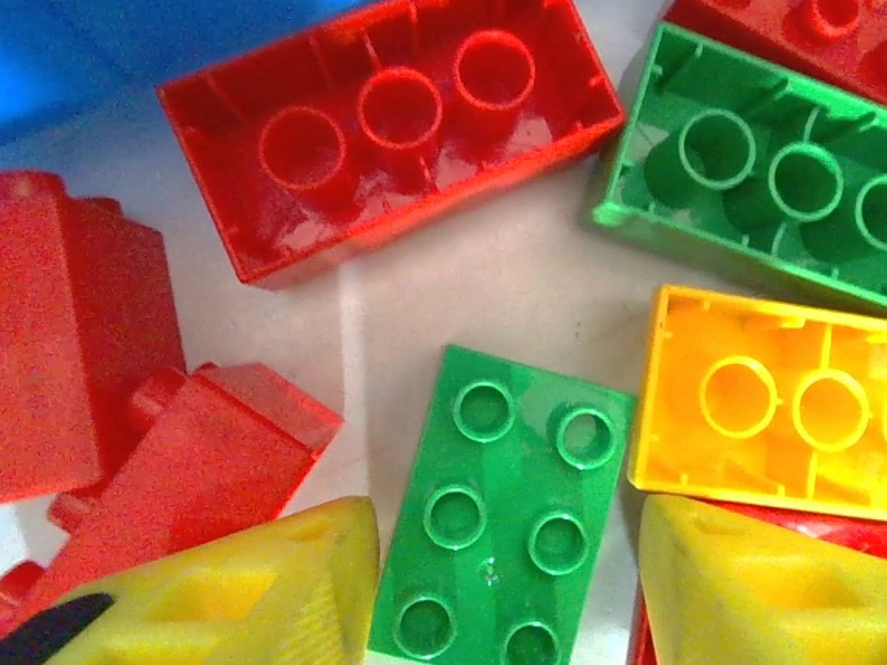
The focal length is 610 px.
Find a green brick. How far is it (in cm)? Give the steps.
Pixel: (504, 527)
Opposite edges: (405, 497), (599, 550)
Apparent size = √((599 - 405)² + (550 - 497)²) = 201 px
Real size ≈ 3.0 cm
Depth = focal length · real size / apparent size = 610 · 3.0 / 201 = 9.1 cm
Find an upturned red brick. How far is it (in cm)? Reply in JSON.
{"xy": [388, 109], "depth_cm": 9.6}
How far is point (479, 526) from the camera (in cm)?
8.8
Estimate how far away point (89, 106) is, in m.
0.087
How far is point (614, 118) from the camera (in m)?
0.094
